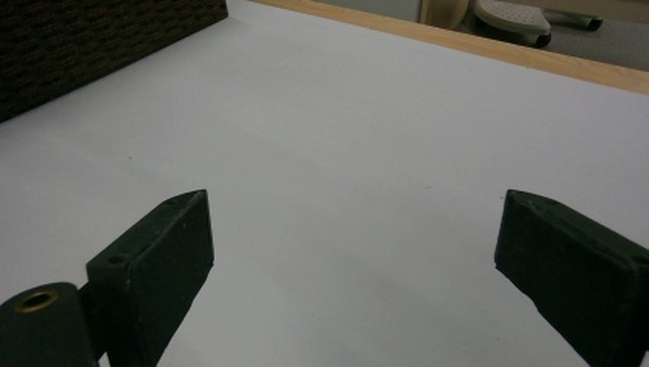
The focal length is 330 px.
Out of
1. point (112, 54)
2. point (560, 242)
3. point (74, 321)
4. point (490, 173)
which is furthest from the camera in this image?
point (112, 54)

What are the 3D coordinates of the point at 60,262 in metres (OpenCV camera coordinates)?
(-0.183, 0.055, 0.229)

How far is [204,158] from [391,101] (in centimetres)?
18.7

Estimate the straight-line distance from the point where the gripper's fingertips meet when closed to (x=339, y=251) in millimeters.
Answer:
115

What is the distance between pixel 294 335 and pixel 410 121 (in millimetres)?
211

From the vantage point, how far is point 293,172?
0.274 metres

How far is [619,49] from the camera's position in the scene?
145.5 cm

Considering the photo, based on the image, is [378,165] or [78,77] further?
[78,77]

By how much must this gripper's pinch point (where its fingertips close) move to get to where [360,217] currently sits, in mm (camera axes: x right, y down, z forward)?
(17, 18, 126)

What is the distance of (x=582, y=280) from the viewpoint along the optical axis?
0.233 feet

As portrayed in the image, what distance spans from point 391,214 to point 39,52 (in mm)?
399

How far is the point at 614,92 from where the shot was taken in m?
0.319

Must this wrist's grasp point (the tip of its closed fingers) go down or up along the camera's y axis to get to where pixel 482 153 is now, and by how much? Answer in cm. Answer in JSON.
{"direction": "up", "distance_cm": 3.1}

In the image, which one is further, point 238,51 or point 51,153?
point 238,51

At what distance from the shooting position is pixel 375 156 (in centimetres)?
27.9

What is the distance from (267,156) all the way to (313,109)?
77 millimetres

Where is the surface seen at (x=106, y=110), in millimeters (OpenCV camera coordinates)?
(-235, -78, 357)

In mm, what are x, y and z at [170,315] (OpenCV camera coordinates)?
(-34, 30, 74)

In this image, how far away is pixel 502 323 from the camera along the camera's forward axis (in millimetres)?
182

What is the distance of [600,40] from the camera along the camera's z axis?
4.985 feet

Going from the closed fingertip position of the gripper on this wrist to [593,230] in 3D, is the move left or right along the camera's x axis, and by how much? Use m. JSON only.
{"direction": "right", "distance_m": 0.050}

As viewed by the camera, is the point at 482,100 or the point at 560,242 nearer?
the point at 560,242

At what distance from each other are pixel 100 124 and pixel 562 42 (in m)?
1.895

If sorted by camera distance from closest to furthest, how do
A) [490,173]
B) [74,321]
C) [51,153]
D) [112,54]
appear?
1. [74,321]
2. [490,173]
3. [51,153]
4. [112,54]

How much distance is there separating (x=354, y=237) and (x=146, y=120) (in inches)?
9.98

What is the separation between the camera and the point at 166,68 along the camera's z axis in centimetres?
41.4

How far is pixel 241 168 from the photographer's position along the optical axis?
0.922ft
